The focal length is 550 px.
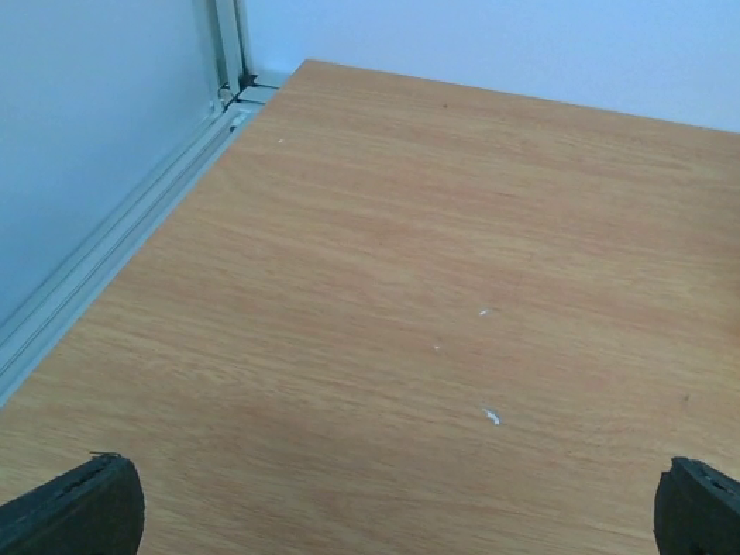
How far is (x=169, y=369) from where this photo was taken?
24.9 centimetres

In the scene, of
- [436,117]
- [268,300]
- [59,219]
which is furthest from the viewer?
[436,117]

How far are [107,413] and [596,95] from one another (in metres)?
0.403

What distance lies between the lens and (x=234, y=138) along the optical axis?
0.387 meters

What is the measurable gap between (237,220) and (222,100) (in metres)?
0.195

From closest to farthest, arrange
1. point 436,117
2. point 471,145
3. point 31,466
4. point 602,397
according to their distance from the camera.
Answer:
point 31,466 < point 602,397 < point 471,145 < point 436,117

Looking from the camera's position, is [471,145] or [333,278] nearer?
[333,278]

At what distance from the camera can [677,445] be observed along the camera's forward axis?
226 mm

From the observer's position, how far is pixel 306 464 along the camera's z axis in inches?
8.61

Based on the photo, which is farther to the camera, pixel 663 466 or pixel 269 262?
pixel 269 262

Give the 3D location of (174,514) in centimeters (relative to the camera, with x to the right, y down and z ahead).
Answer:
(-7.2, 8.8, 20.3)

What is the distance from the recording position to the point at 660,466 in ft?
0.718

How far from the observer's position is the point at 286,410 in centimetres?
23.6

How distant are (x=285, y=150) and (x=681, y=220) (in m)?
0.261

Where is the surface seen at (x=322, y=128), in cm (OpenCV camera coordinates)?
(-3.4, -10.6, 39.9)

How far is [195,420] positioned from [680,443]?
20.6 centimetres

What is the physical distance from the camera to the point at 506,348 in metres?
0.262

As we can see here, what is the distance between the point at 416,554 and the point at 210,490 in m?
0.081

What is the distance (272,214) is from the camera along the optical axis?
0.330m

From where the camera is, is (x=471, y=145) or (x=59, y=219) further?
(x=471, y=145)

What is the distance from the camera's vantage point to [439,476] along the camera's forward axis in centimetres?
21.5

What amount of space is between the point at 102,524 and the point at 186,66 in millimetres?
411

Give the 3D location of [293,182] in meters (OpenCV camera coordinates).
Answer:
(-0.048, -0.060, 0.354)
